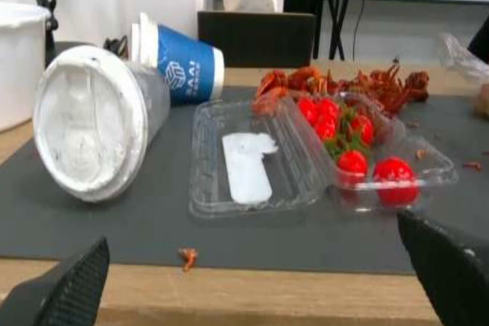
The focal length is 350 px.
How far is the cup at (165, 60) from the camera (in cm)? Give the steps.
Actual span ≈ 12.6 cm
Edge pixels: (131, 44), (222, 88)
Span in the image = sqrt((222 - 131)^2 + (88 - 44)^2) = 101 px
Depth = focal length * actual span / span in the image = 350 * 12.6 / 101 = 43.7 cm
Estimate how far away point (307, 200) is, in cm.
26.5
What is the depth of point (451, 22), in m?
2.494
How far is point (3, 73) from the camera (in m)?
0.375
